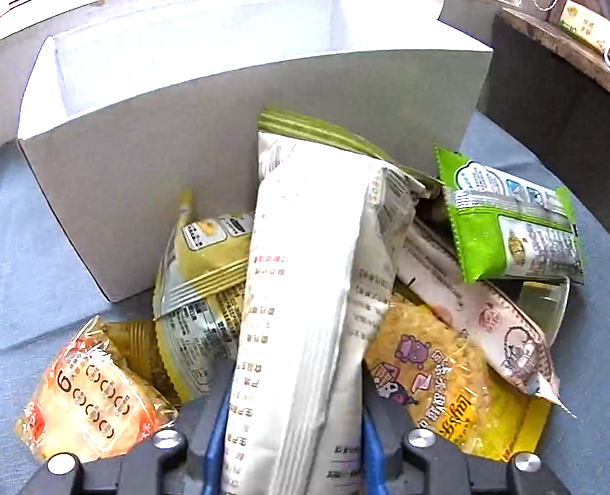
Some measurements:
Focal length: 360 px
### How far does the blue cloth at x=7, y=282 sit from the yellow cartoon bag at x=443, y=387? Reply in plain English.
As the crow flies, the yellow cartoon bag at x=443, y=387 to the blue cloth at x=7, y=282 is 11.1 inches.

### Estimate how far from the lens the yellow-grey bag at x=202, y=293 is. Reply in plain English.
The camera is separated from the yellow-grey bag at x=202, y=293 by 5.2 inches.

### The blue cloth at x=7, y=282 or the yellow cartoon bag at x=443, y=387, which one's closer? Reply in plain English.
Between the blue cloth at x=7, y=282 and the yellow cartoon bag at x=443, y=387, the nearer to the camera turns out to be the yellow cartoon bag.

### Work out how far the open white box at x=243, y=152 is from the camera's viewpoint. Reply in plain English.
Seen from the camera, the open white box at x=243, y=152 lies at a depth of 6.8 inches.

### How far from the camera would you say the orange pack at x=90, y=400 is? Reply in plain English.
From the look of it, the orange pack at x=90, y=400 is 4.9 inches from the camera.

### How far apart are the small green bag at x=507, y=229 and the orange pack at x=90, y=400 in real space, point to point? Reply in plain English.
Going straight from the small green bag at x=507, y=229 to the orange pack at x=90, y=400 covers 8.6 inches.

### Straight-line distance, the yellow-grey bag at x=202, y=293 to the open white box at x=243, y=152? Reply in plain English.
The distance of the yellow-grey bag at x=202, y=293 from the open white box at x=243, y=152 is about 3.0 inches.

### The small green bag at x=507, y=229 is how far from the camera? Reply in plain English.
Measured from the camera, the small green bag at x=507, y=229 is 6.8 inches away.

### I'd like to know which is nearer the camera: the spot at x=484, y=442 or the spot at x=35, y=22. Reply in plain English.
Looking at the spot at x=484, y=442 and the spot at x=35, y=22, the camera sits closer to the spot at x=484, y=442.

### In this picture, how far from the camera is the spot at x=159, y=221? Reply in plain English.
From where the picture was taken, the spot at x=159, y=221 is about 6.8 inches away.

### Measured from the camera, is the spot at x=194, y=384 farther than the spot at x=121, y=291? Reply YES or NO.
NO

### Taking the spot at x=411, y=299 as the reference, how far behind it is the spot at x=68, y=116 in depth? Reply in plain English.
The additional distance from the camera to the spot at x=68, y=116, beyond the spot at x=411, y=299, is 2.6 inches.

